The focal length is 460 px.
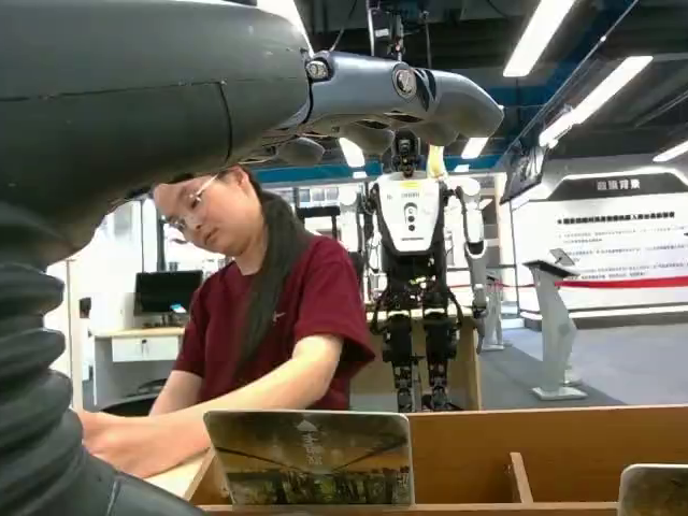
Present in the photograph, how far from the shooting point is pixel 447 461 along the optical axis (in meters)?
0.150

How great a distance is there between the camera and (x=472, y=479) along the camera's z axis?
14.7cm

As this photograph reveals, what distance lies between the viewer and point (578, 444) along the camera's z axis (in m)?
0.139

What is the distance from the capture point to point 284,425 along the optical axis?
0.411 ft

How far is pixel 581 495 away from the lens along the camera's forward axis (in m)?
0.138

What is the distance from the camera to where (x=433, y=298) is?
7.071 feet

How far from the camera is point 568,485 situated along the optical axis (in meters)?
0.139

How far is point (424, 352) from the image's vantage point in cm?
220.9

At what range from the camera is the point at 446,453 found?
0.150 metres
